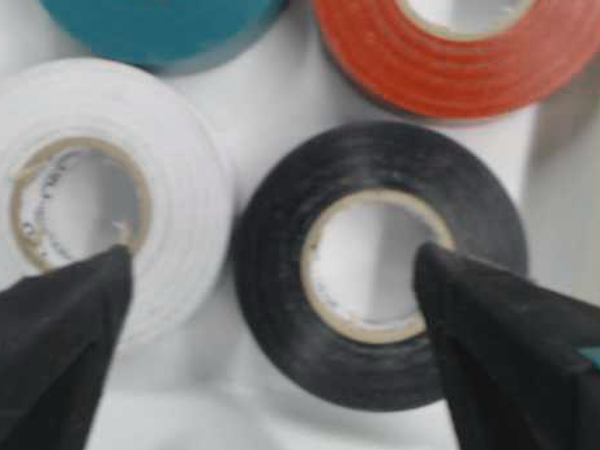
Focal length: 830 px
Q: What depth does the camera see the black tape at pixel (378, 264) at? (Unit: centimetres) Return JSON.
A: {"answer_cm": 21.8}
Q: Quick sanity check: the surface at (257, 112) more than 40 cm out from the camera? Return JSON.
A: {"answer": false}
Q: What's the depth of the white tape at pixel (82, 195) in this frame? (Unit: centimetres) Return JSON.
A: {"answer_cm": 21.9}
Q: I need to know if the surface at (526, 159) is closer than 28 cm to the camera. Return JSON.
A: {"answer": true}
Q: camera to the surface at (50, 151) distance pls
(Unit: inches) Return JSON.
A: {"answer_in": 8.1}
